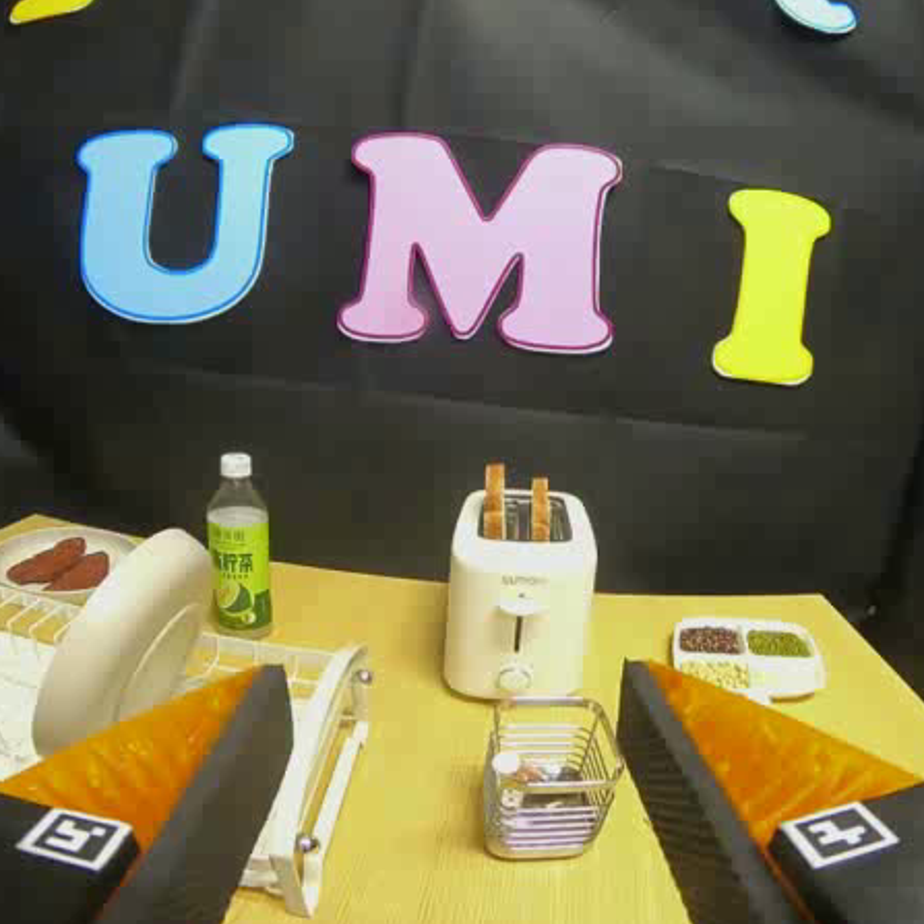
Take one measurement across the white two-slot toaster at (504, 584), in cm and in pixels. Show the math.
Physical size ≈ 11.8 cm
Opposite edges: (447, 579), (593, 593)
Size in pixels = √((593 − 447)² + (593 − 579)²) = 147 px
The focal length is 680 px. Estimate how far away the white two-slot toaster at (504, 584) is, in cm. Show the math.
Depth = focal length × physical size ÷ size in pixels = 680 × 11.8 ÷ 147 = 54.6 cm
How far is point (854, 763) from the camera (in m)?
0.085
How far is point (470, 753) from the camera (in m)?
0.465
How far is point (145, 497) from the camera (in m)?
0.903
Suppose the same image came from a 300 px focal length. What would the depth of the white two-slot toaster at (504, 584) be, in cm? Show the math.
Depth = focal length × physical size ÷ size in pixels = 300 × 11.8 ÷ 147 = 24.1 cm
